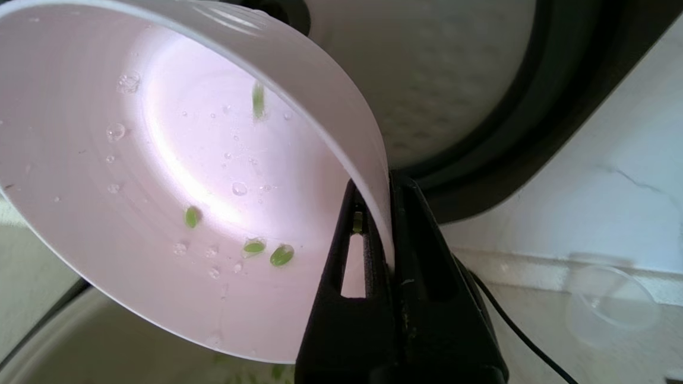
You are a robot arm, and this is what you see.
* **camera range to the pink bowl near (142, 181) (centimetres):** 16
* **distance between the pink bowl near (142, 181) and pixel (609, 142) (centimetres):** 42
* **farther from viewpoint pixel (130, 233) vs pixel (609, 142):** pixel (609, 142)
